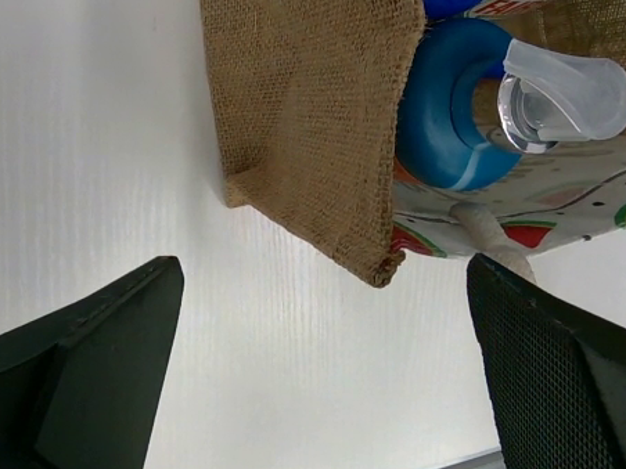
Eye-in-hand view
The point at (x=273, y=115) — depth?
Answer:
0.244 metres
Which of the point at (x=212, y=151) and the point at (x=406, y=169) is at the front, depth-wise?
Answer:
the point at (x=406, y=169)
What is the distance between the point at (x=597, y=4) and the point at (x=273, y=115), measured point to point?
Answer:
0.184 metres
